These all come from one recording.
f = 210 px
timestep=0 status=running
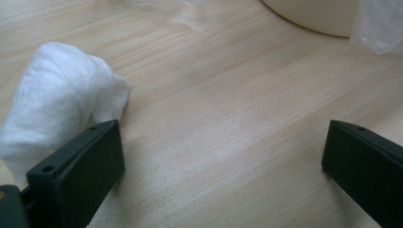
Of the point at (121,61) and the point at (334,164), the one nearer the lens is the point at (334,164).
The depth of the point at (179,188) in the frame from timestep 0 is 3.7 in.
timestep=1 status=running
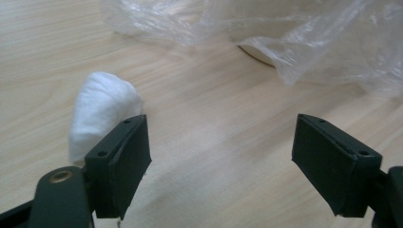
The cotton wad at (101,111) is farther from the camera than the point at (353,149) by 2.2 in.
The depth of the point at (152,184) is 5.3 in.
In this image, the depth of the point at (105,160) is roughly 2.5 in.
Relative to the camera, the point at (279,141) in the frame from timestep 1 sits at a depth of 6.3 in.
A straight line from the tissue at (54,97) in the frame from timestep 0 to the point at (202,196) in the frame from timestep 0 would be 2.8 in long.
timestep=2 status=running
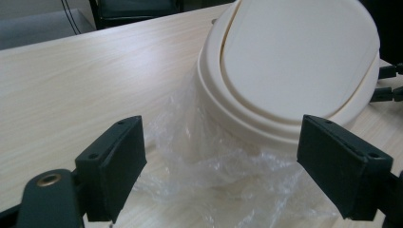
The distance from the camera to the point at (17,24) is 45.8 in.
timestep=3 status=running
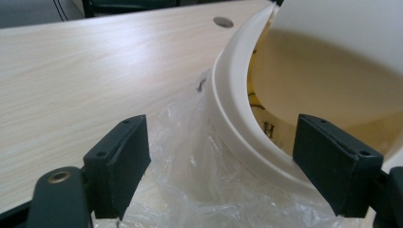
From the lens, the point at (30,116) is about 9.4 in away.
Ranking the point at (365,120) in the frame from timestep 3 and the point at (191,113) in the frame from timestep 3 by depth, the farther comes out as the point at (191,113) in the frame from timestep 3.
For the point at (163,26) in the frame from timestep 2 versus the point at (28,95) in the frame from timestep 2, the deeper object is the point at (163,26) in the frame from timestep 2.
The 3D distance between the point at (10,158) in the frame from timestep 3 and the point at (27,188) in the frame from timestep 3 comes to 1.6 in.
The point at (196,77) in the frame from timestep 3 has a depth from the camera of 13.2 in.
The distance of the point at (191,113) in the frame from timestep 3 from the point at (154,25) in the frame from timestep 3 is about 9.1 in.
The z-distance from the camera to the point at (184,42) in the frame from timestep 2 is 16.9 in.
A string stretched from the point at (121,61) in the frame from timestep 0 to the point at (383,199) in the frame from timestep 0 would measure 5.3 in.
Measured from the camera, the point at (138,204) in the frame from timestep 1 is 5.1 in away.
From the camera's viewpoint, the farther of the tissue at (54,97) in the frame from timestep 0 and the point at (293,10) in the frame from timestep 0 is the point at (293,10) in the frame from timestep 0.
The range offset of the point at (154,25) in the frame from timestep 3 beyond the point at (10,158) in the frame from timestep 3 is 7.9 in.
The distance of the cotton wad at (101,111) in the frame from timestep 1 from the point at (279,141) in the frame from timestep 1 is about 5.0 in.
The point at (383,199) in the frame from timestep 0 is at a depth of 2.4 in.
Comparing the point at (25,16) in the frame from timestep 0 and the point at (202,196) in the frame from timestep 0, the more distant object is the point at (25,16) in the frame from timestep 0.
